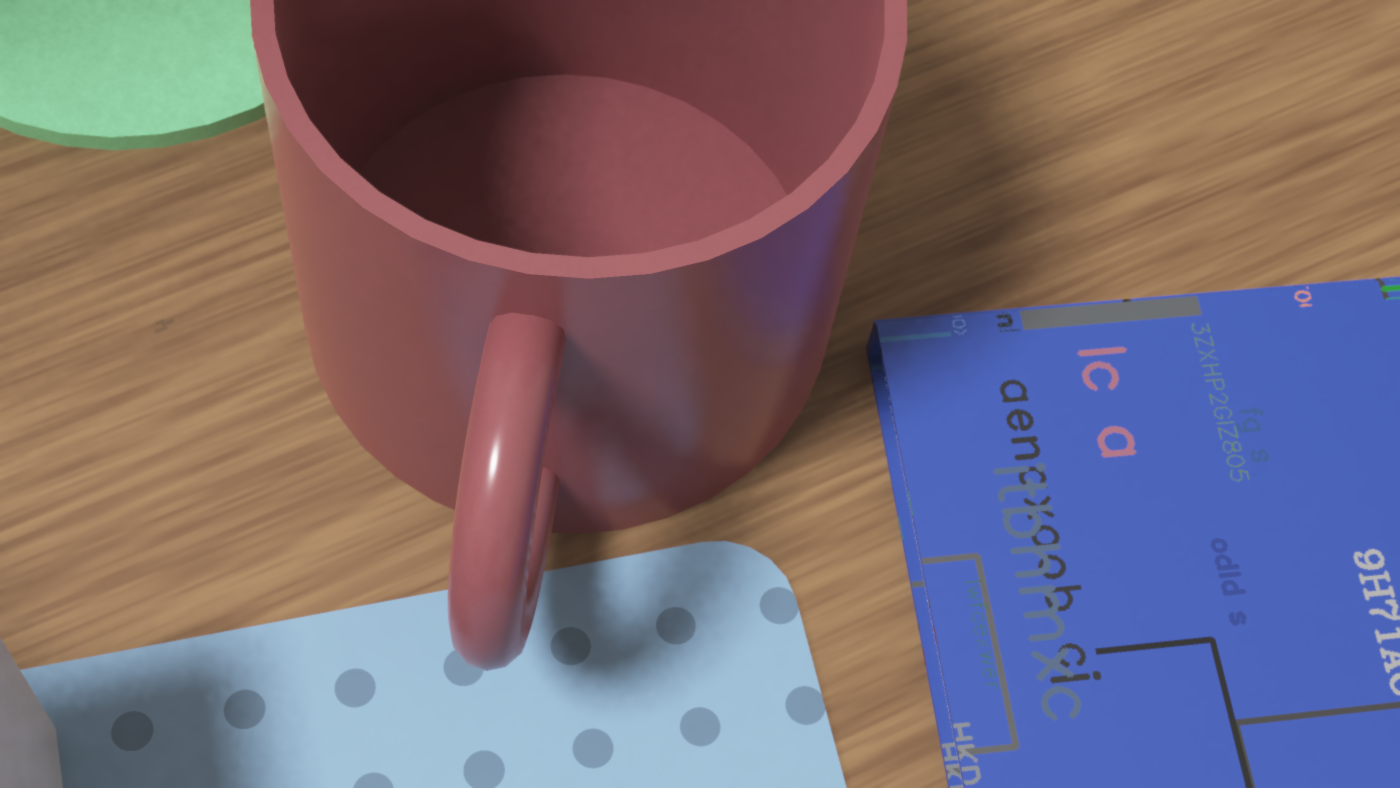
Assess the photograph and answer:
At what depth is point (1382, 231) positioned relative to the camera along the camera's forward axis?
14.81 inches

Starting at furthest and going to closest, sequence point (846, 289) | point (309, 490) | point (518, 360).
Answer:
point (846, 289)
point (309, 490)
point (518, 360)

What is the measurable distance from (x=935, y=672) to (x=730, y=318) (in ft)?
0.249

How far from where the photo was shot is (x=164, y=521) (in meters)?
0.336

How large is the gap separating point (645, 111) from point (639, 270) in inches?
4.20

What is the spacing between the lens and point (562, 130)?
1.206 feet

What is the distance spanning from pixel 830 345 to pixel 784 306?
62 mm

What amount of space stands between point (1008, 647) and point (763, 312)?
0.069m

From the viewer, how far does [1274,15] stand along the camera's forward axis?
1.297 feet

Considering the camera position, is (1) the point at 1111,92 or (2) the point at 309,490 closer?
(2) the point at 309,490

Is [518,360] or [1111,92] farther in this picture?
[1111,92]

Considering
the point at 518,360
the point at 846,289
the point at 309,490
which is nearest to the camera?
the point at 518,360

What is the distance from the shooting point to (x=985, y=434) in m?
0.341

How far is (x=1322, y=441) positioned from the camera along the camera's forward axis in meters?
0.345

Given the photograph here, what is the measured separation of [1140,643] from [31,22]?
209mm

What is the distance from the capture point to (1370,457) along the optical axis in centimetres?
34.4

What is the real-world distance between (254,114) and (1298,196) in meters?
0.179

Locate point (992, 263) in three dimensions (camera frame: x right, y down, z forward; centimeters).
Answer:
(4.9, -2.2, 36.8)

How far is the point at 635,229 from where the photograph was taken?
0.360 metres

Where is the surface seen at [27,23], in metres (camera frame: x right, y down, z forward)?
(-0.113, -0.062, 0.370)

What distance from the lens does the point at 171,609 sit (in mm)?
330

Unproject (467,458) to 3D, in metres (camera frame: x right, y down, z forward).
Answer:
(-0.029, 0.008, 0.270)
